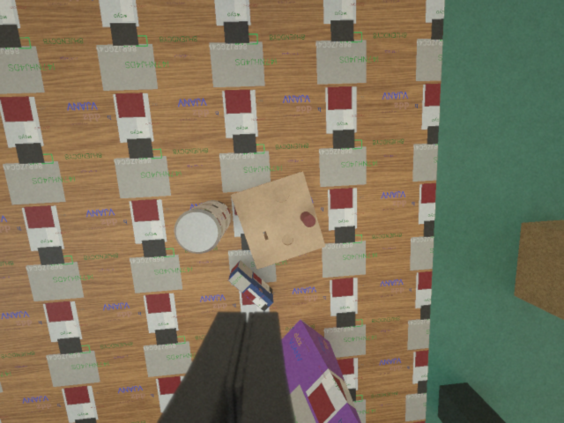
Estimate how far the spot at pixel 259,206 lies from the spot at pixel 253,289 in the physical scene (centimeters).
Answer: 15 cm
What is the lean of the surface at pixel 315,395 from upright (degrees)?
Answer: 23 degrees
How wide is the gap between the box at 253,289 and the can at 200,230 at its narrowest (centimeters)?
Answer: 7 cm
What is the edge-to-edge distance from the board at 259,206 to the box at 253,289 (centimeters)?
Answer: 1 cm
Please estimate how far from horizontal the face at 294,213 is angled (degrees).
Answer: 0 degrees
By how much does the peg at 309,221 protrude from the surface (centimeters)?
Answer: 4 cm
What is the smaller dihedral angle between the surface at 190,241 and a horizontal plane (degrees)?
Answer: 0 degrees
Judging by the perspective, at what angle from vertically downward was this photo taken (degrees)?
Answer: 10 degrees
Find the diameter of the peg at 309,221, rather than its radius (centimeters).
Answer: 2 cm
